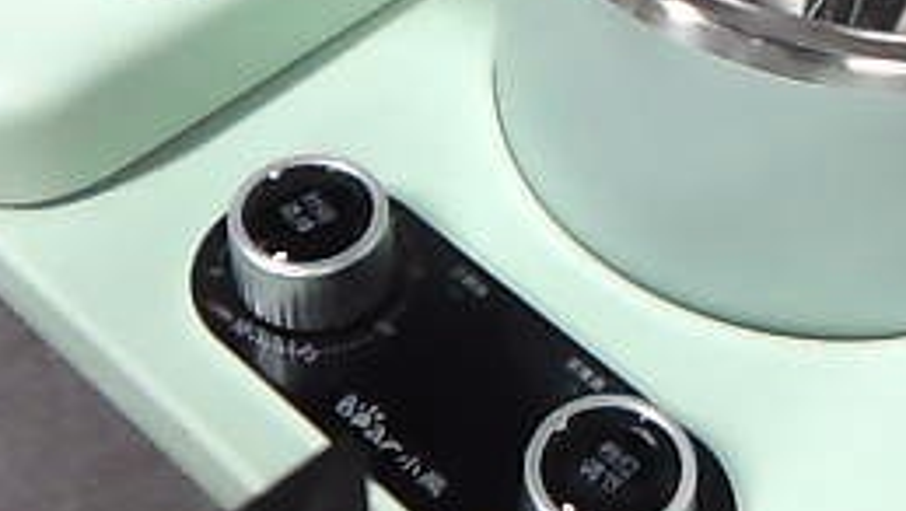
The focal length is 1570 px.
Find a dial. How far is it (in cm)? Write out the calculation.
Location: (313, 218)
Endpoints: (311, 159), (311, 330)
Span in pixels = 330 − 159 = 171 px
True span ≈ 3.7 cm
Distance = focal length × true span / span in pixels = 1570 × 3.7 / 171 = 34.0 cm
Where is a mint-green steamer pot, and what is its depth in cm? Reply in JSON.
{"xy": [841, 43], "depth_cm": 28.2}
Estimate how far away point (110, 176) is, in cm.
35.5
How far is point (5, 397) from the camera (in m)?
0.38
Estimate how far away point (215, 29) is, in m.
0.35
